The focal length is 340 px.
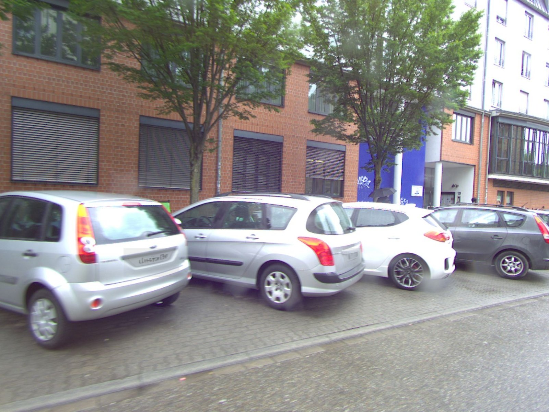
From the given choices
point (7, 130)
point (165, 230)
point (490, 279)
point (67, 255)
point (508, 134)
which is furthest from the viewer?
point (508, 134)

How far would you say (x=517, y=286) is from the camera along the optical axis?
686 cm

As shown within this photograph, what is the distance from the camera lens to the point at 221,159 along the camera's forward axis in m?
13.8

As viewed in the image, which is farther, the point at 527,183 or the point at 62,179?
the point at 527,183

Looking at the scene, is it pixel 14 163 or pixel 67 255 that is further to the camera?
pixel 14 163

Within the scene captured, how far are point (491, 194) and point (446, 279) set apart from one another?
20.7 meters

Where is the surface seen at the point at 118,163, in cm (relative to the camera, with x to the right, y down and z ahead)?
(-547, -142, 1203)

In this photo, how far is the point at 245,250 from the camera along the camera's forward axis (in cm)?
488

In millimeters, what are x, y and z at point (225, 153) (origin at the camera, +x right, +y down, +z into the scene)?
(-1978, -2058, 13897)

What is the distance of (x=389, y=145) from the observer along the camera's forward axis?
12465 millimetres

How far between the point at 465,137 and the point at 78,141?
22.4 m

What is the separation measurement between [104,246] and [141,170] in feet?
32.4

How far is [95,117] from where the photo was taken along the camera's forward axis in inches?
458

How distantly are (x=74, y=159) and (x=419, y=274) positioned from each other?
11.1 metres

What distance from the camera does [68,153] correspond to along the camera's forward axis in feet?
37.4

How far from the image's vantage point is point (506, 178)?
24.6 m

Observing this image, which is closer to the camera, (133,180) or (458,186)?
(133,180)

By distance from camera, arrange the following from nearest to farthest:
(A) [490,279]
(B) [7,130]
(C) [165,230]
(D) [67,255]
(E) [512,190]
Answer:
(D) [67,255], (C) [165,230], (A) [490,279], (B) [7,130], (E) [512,190]

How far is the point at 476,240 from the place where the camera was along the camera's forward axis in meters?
7.55

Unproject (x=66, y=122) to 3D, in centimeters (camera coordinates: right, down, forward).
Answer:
(-686, -266, 1135)

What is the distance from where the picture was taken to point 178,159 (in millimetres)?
13077

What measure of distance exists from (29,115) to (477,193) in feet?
80.9

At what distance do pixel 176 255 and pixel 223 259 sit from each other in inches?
45.2
